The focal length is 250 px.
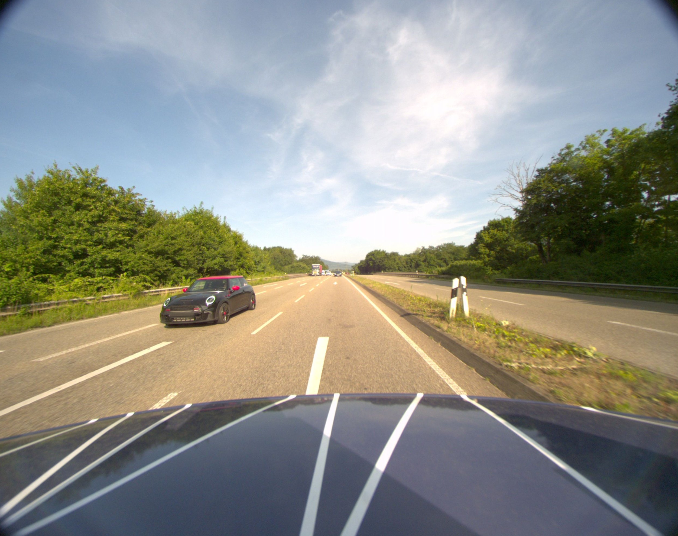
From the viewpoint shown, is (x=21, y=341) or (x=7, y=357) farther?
(x=21, y=341)

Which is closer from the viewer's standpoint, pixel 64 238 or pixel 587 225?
pixel 64 238

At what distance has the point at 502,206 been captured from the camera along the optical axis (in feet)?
91.5

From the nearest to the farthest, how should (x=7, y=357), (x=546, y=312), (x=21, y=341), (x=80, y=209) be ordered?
(x=7, y=357), (x=21, y=341), (x=546, y=312), (x=80, y=209)

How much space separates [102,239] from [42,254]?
2.98 metres

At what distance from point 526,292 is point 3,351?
946 inches

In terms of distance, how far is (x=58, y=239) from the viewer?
13.0 meters

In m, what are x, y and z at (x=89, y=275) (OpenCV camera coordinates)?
(-14.35, 0.43, 13.98)

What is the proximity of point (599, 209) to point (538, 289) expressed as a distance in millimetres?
8302

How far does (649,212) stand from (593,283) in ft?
32.3

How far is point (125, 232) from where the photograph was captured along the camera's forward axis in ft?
51.6

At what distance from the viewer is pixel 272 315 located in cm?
924

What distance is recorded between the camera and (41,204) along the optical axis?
13604 mm

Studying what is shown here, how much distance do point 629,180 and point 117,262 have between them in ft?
122

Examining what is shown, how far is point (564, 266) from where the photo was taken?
20.7m

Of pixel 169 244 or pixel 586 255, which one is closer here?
pixel 169 244

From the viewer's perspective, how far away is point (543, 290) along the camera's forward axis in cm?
1808

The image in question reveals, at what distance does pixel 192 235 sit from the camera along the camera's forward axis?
72.0 feet

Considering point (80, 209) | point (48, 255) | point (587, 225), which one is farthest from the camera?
point (587, 225)

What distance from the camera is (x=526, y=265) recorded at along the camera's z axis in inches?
1020

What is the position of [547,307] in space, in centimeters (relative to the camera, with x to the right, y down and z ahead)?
(843, 161, 1010)

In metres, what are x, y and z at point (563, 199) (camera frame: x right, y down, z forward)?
(19.68, -6.01, 21.92)

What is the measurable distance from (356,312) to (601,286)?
15.7m
